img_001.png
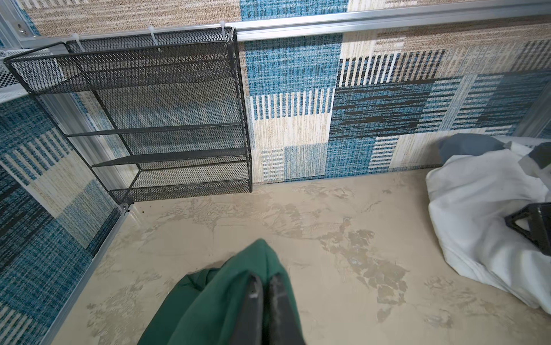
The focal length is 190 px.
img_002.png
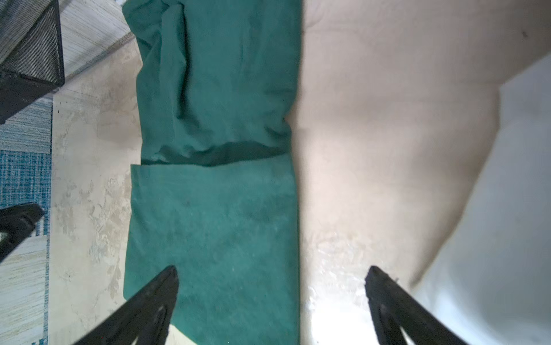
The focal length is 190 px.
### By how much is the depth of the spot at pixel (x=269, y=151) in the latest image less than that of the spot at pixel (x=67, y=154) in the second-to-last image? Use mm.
244 mm

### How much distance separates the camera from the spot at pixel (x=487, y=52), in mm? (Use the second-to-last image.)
About 471 mm

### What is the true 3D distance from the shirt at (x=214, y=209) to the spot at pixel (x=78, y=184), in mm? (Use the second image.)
About 418 mm

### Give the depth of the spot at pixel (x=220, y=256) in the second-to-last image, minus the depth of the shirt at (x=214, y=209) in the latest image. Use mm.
219 mm

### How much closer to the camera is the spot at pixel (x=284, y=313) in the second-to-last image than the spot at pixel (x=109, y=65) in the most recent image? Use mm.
305 mm

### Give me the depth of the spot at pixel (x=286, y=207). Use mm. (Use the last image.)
About 175 mm

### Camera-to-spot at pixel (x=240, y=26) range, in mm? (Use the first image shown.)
About 350 mm

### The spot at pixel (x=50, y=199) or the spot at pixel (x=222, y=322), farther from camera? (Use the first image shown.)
The spot at pixel (x=50, y=199)

